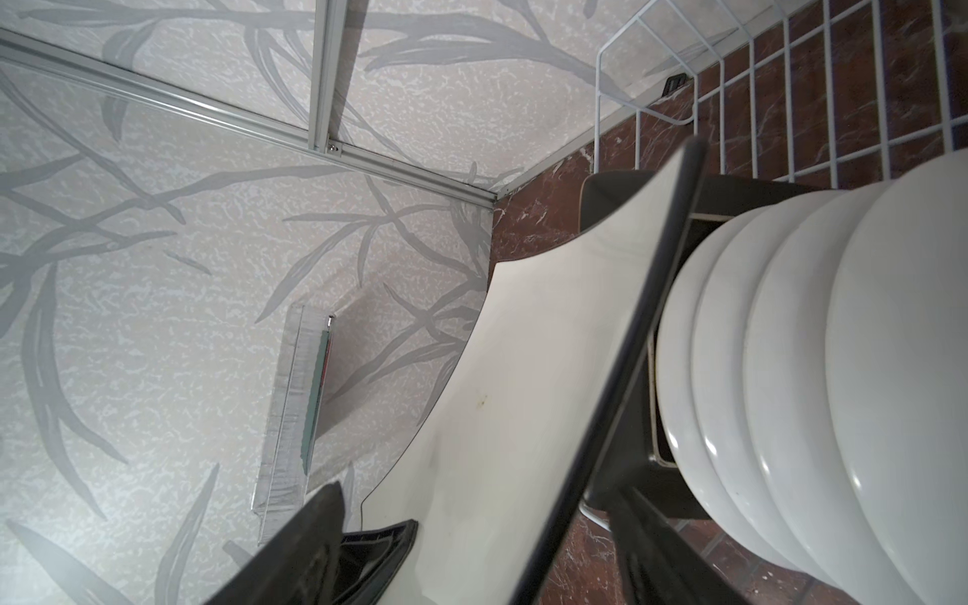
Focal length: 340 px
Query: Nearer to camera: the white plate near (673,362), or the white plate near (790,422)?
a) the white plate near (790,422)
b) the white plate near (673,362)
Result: a
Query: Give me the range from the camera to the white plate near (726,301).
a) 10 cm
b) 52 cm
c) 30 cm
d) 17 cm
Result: d
